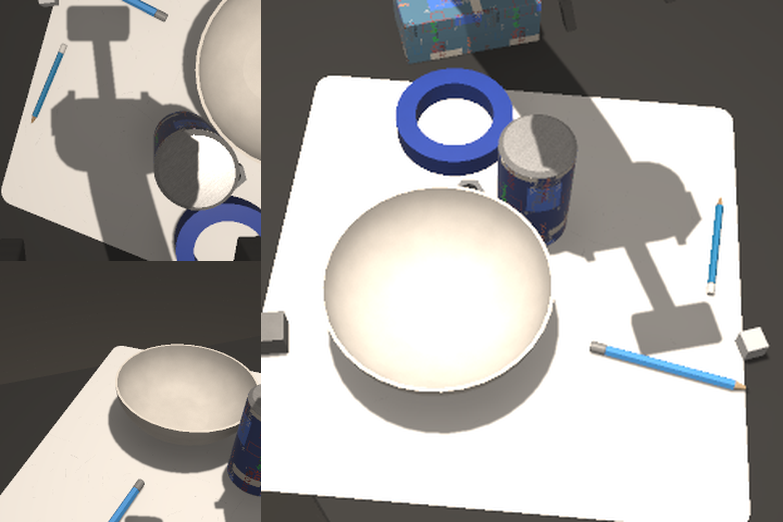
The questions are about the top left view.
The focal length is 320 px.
Is the can near 193,162 set back farther from the camera than the pencil near 48,82? Yes or no?
No
What's the camera's distance to the spot at 206,187? Roughly is fine. Tell me briefly.
That's 269 millimeters.
What's the length of the vector from the pencil near 48,82 to the can near 193,162? Roughly is fine. Tell me briefly.
I get 204 millimeters.
